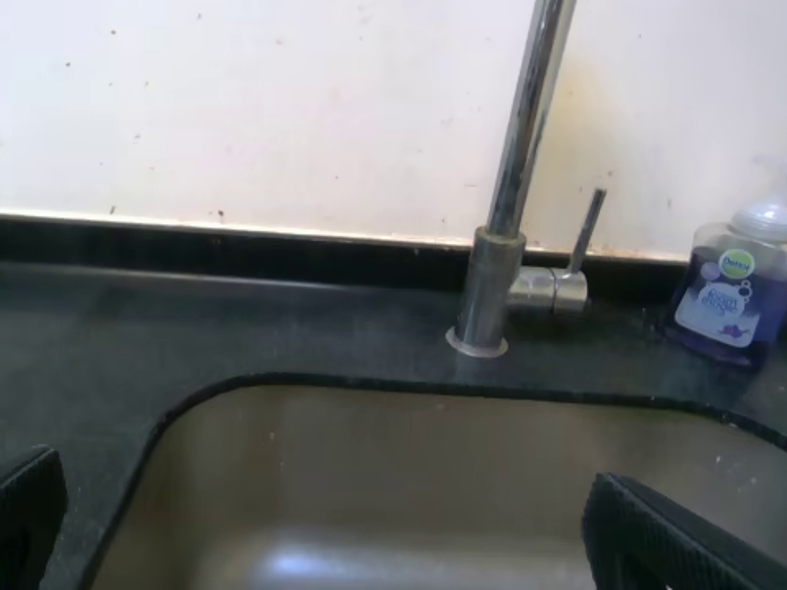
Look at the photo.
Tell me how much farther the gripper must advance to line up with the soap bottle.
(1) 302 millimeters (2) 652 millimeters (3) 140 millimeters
(1) 302 millimeters

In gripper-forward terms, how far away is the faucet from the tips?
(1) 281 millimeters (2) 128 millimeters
(1) 281 millimeters

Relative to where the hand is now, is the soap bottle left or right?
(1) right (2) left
(1) right

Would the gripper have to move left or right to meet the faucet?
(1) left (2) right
(2) right

